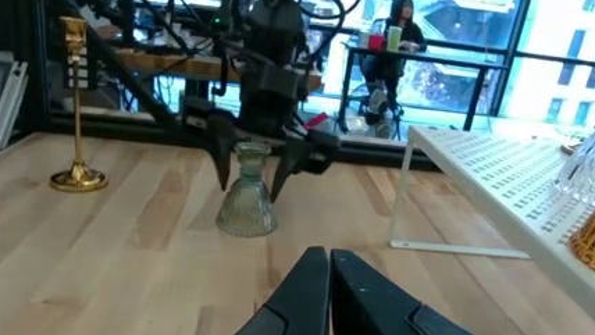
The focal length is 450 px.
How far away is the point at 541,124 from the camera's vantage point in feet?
13.775

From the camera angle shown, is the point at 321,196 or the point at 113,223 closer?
the point at 113,223

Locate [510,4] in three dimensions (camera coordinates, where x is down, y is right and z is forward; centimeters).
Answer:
(-134.8, 177.2, 381.3)

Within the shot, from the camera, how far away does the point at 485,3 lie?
377.9cm

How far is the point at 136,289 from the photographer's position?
0.376 meters

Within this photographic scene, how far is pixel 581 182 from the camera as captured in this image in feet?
1.029

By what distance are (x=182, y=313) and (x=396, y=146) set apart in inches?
22.28

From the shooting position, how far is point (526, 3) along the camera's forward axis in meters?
3.832

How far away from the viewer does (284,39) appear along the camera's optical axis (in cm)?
51.1

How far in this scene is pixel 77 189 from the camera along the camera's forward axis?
54.0 centimetres

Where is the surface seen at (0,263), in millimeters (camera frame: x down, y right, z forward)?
(84, -259, 385)

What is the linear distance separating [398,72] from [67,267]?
3.718m

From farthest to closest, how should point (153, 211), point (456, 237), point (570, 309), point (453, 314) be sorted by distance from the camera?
point (456, 237) → point (153, 211) → point (570, 309) → point (453, 314)

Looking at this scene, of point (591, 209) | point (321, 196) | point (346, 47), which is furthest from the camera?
point (346, 47)

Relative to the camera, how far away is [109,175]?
1.962 ft

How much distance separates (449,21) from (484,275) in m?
3.729

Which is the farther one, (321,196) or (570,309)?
(321,196)

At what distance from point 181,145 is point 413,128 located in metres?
0.426

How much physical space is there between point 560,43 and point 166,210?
4.394 meters

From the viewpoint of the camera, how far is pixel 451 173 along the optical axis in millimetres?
358

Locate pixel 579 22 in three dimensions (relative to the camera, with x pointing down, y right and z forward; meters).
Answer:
(-1.244, 2.429, 3.945)

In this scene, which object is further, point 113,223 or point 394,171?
point 394,171

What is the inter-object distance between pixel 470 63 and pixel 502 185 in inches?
154.29
